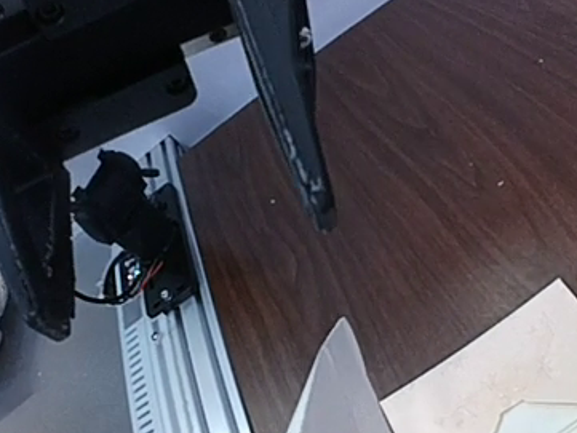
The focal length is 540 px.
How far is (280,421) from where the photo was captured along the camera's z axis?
42.2 centimetres

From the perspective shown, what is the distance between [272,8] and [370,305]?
35.8 cm

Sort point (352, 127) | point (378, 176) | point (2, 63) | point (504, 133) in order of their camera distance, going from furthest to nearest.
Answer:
point (352, 127) > point (378, 176) > point (504, 133) > point (2, 63)

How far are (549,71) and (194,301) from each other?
428mm

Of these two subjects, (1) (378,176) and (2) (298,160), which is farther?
(1) (378,176)

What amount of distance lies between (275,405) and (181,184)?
0.356m

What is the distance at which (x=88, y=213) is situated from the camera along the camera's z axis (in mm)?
532

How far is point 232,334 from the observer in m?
0.506

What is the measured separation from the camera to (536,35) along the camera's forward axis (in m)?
0.505

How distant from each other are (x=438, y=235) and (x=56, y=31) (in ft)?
1.219

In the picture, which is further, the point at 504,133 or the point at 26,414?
the point at 26,414

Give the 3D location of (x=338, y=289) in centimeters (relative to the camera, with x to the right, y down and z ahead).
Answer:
(4.3, 6.4, 46.9)

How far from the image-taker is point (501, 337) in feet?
1.181

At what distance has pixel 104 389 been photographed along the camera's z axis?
558mm

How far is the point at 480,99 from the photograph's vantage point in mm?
502

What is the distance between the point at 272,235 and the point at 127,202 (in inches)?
6.26

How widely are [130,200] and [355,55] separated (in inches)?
12.93

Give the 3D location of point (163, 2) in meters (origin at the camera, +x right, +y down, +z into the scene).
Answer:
(-0.036, -0.061, 0.144)

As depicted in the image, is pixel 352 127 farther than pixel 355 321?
Yes

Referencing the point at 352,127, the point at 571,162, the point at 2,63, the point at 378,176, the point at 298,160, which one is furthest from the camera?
the point at 352,127

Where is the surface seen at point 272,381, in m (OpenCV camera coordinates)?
(-0.014, 0.141, 0.451)

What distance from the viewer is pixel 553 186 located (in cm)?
40.4

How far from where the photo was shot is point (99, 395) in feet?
1.823
